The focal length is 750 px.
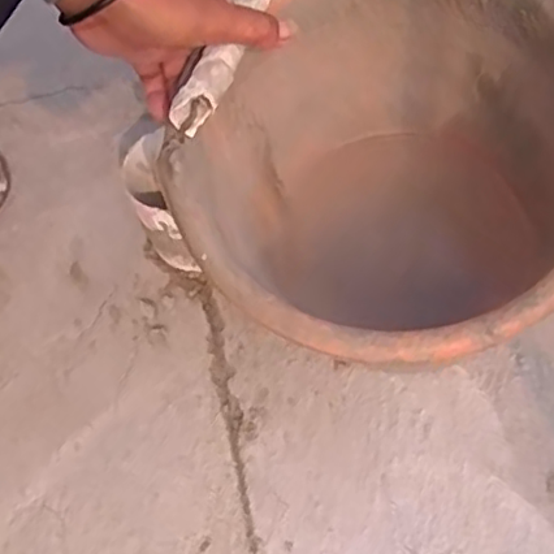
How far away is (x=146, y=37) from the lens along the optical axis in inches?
16.82

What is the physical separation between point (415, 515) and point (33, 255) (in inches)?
14.66

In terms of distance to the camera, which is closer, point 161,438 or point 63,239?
point 161,438

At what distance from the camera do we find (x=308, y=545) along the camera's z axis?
52.8cm

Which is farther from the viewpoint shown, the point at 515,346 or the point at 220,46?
the point at 515,346

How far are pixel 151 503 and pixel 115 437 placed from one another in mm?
56

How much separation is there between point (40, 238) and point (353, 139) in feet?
0.918

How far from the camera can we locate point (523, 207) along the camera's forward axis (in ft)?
1.878

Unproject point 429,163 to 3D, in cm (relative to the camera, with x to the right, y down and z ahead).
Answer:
(12.7, -9.5, 61.3)

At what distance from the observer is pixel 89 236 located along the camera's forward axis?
2.160ft

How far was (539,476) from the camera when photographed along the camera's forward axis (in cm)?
52.1

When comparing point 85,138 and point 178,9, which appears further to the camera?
point 85,138

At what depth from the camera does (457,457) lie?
53.9 cm

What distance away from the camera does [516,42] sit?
0.489 metres

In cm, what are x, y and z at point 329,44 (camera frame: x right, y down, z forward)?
(3.8, -16.8, 53.0)

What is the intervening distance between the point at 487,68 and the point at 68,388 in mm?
394

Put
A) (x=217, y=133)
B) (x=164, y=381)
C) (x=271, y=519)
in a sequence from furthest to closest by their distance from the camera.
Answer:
(x=164, y=381) > (x=271, y=519) > (x=217, y=133)

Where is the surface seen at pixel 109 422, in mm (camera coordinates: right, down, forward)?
(-122, 105, 584)

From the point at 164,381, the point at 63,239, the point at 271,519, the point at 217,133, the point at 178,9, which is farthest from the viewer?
the point at 63,239

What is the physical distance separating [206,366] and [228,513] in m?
0.111

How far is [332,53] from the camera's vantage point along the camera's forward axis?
21.01 inches

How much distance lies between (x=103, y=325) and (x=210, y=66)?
258 millimetres

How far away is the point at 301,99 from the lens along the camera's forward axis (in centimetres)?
54.4
